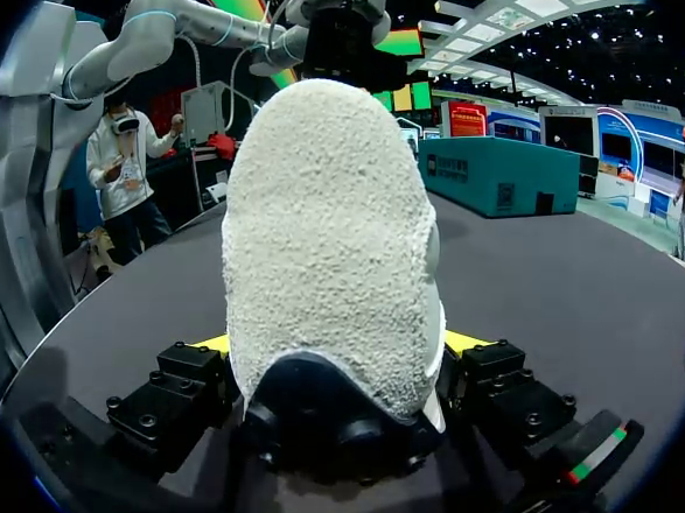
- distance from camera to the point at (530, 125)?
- 500.4 cm
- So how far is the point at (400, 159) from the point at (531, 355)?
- 14.8 cm
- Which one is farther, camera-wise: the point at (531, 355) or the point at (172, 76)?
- the point at (172, 76)
